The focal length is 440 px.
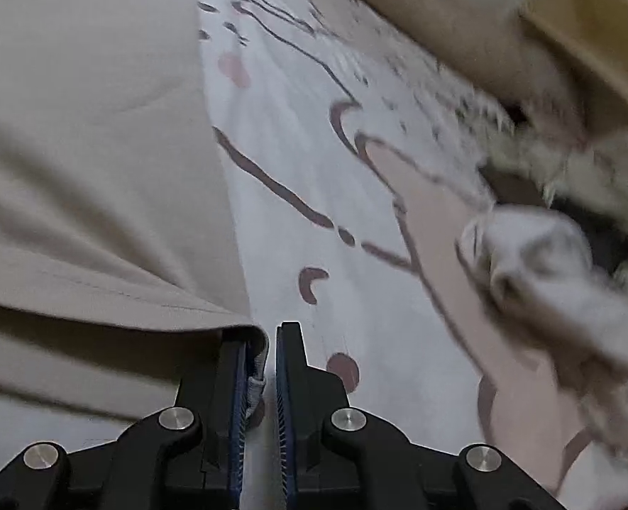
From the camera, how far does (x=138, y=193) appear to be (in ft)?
0.478

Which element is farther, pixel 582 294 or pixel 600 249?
pixel 600 249

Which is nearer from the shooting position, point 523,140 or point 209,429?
point 209,429

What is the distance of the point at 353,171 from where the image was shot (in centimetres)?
29.5

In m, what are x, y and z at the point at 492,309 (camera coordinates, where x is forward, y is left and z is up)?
(0.283, -0.124, -0.039)

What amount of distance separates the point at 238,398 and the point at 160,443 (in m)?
0.022

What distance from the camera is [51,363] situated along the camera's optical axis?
0.298 ft

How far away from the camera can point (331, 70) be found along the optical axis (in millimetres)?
435

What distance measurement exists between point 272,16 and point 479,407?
439 mm

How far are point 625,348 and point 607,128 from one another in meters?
1.193

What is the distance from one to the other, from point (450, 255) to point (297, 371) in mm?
238

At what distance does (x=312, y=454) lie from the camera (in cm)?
7.3

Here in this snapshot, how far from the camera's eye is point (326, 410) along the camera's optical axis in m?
0.086

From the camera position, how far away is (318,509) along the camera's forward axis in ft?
0.219

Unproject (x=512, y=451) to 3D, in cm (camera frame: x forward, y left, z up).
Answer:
(17.5, -9.5, -9.3)

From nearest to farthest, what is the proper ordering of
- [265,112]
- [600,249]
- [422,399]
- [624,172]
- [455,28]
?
[422,399]
[265,112]
[600,249]
[624,172]
[455,28]

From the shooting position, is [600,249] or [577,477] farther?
[600,249]

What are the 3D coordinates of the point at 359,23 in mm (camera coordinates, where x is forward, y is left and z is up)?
(774, -99, 455)

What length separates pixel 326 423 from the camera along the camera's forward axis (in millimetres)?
77

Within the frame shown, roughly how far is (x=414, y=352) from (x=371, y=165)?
177 mm

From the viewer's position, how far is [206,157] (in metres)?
0.189

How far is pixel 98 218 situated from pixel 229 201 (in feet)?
0.215

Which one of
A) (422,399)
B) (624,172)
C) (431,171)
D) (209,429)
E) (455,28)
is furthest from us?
(455,28)
